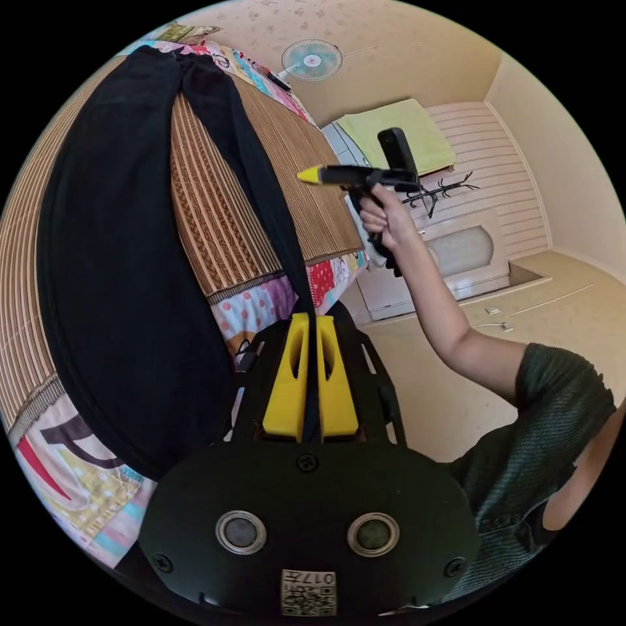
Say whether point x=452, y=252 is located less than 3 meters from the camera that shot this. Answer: yes
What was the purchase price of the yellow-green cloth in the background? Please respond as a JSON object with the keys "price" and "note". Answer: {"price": null, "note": "The price cannot be determined from the photo."}
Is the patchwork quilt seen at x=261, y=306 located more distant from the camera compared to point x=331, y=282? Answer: no
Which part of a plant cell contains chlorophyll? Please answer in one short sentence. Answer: Chlorophyll is contained in the chloroplasts.
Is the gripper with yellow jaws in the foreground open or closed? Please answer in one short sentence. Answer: The foreground gripper is closed.
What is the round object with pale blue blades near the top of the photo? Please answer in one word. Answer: Fan
